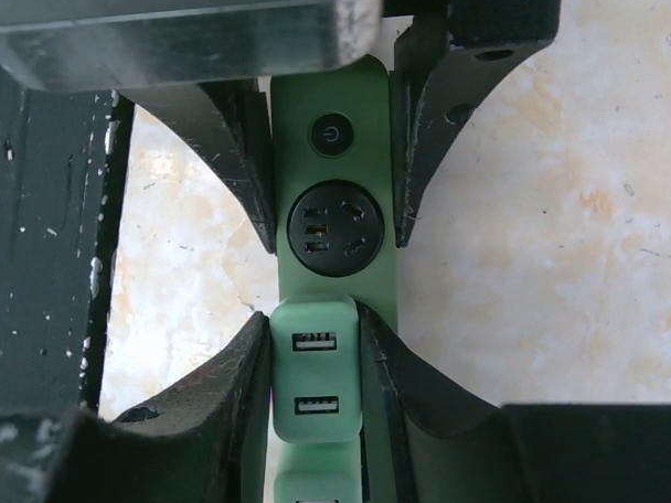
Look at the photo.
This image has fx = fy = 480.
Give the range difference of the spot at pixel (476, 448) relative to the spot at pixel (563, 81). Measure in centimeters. -16.0 cm
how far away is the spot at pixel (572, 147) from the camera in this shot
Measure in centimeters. 20.4 cm
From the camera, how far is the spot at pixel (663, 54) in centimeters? 20.0 cm
